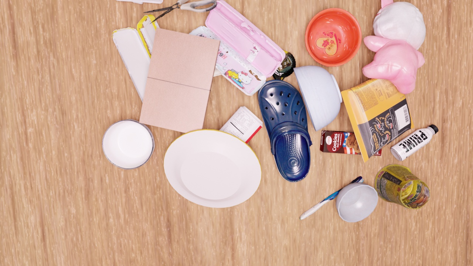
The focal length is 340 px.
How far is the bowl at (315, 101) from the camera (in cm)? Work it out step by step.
Opposite edges: (303, 66), (326, 126)
Real size ≈ 14.1 cm
Apparent size = √((326 − 303)² + (126 − 66)²) = 64 px
Depth = focal length × real size ÷ apparent size = 340 × 14.1 ÷ 64 = 74.9 cm
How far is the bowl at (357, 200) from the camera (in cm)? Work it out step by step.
Opposite edges: (336, 201), (377, 201)
Real size ≈ 10.3 cm
Apparent size = 377 − 336 = 41 px
Depth = focal length × real size ÷ apparent size = 340 × 10.3 ÷ 41 = 85.4 cm
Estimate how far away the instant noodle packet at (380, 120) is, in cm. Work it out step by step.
Opposite edges: (367, 80), (388, 143)
Real size ≈ 15.2 cm
Apparent size = √((388 − 367)² + (143 − 80)²) = 66 px
Depth = focal length × real size ÷ apparent size = 340 × 15.2 ÷ 66 = 78.3 cm
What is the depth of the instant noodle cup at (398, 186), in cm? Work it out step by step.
Opposite edges: (374, 178), (429, 196)
Real size ≈ 13.7 cm
Apparent size = √((429 − 374)² + (196 − 178)²) = 58 px
Depth = focal length × real size ÷ apparent size = 340 × 13.7 ÷ 58 = 80.3 cm
